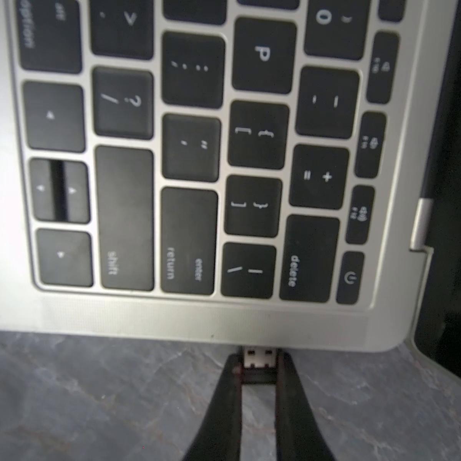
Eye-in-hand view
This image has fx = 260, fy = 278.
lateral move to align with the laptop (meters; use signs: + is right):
-0.006
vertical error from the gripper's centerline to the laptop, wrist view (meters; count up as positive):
0.068
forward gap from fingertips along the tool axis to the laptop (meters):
0.008
